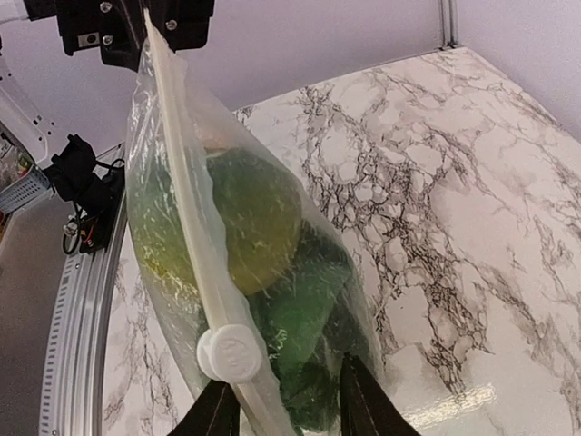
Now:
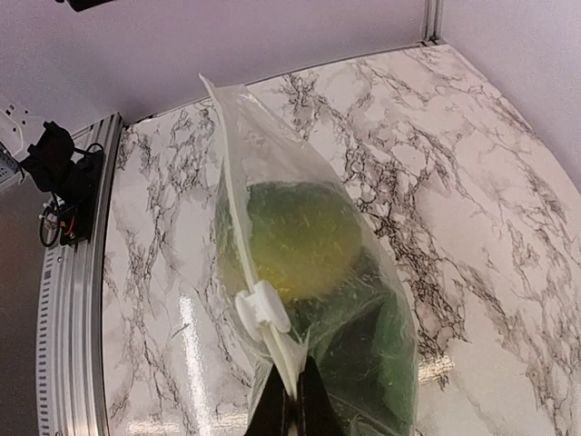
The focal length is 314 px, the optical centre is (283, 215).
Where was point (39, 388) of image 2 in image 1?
[45, 386]
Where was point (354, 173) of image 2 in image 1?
[366, 176]
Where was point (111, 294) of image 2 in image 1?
[120, 299]
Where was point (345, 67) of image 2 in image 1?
[361, 76]
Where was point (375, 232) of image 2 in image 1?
[386, 233]
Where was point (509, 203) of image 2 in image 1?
[536, 197]
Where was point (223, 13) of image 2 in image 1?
[238, 30]
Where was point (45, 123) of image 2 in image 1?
[70, 136]
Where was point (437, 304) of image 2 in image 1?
[454, 310]
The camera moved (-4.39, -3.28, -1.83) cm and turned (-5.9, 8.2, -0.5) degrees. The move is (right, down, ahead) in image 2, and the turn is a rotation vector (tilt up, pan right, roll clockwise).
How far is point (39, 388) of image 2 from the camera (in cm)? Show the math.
Same point in image 1: (45, 386)
Lens distortion: too large to triangulate
Depth by eye ≈ 31.2 cm
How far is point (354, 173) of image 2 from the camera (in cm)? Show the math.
Same point in image 1: (366, 176)
Lens distortion: small
Corrected for the turn = (366, 176) rotated by (5.9, -8.2, 0.5) degrees = (321, 145)
Shift in x = 321 - 354 = -33 px
Pixels from centre = 321 - 283 = 38 px
Depth = (focal length × move right - pixels from centre × move ahead) / shift = (314 × (-4.39) - 38 × (-1.83)) / (-33) = (-1378.46 - (-69.54)) / (-33) = -1308.92 / (-33) = 39.7 cm
